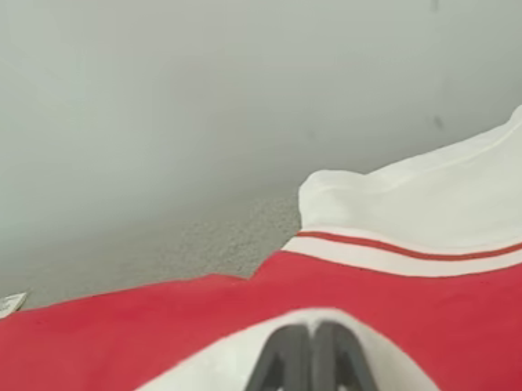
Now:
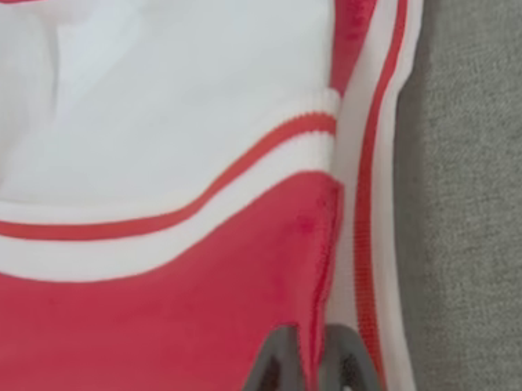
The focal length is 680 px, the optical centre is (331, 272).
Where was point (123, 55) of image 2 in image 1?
out of view
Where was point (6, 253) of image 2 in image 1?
out of view
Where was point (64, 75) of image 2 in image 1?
out of view
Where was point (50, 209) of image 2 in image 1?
out of view
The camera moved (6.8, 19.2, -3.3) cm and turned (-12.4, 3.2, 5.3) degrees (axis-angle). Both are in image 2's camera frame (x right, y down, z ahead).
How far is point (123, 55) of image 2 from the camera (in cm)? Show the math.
In image 1: out of view, so can't triangulate
Depth ≈ 18.9 cm
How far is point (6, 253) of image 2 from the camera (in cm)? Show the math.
In image 1: out of view, so can't triangulate
Depth ≈ 18.1 cm
